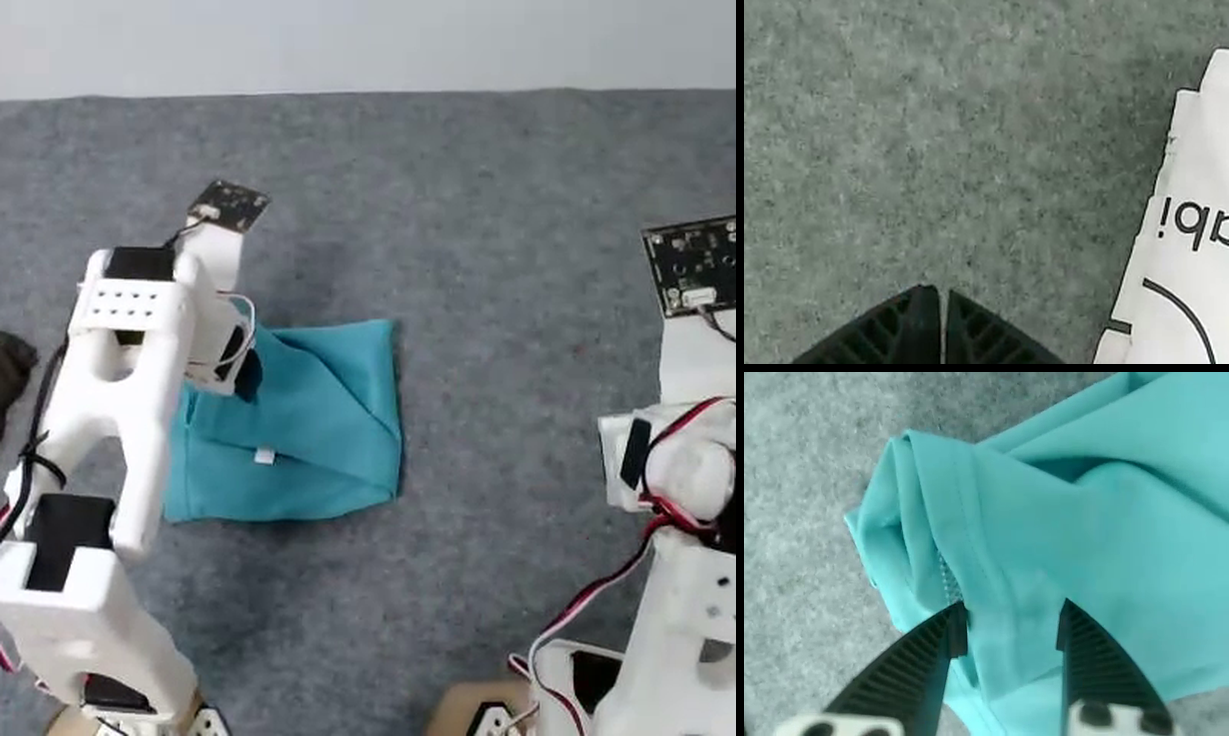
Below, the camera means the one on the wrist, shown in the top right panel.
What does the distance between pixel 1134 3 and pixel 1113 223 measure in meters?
0.099

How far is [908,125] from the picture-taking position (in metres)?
0.285

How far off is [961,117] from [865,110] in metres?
0.041

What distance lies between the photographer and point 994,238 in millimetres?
288

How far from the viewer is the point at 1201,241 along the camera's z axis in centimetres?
27.4

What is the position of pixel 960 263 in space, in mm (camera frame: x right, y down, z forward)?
(-11, 35, 285)

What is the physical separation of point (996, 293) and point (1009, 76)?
3.70 inches

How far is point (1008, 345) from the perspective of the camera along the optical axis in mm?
116

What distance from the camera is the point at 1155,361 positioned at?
10.72 inches

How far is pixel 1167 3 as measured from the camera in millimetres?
308

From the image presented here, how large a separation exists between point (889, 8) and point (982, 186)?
8.5cm

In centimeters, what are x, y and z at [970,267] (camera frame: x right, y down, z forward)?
(-0.7, 3.6, 28.6)

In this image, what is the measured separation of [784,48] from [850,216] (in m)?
0.074

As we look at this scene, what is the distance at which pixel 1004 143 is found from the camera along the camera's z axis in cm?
29.1

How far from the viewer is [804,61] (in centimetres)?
27.8

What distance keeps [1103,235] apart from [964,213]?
62mm

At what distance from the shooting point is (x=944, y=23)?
0.950 ft

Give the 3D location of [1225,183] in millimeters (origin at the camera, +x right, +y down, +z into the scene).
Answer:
(96, 1, 275)
